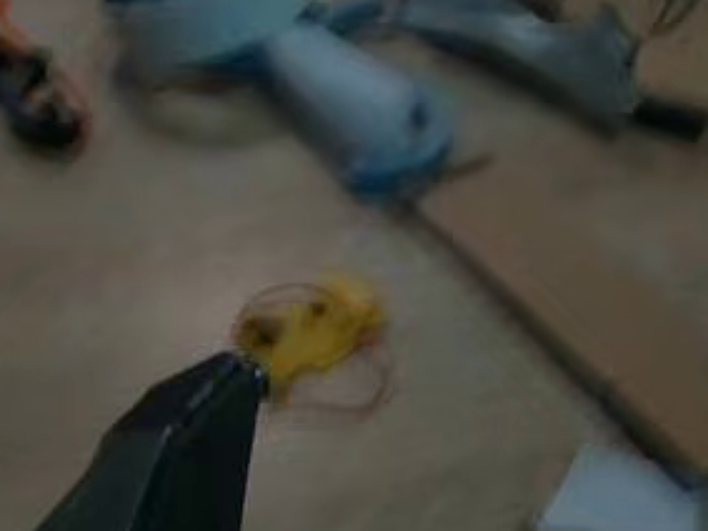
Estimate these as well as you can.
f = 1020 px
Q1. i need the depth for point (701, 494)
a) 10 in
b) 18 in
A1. a)

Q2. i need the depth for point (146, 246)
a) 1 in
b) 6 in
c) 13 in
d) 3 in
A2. c)

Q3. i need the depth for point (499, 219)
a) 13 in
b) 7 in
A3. a)

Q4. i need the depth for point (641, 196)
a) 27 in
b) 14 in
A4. b)

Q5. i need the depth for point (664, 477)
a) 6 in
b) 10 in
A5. b)

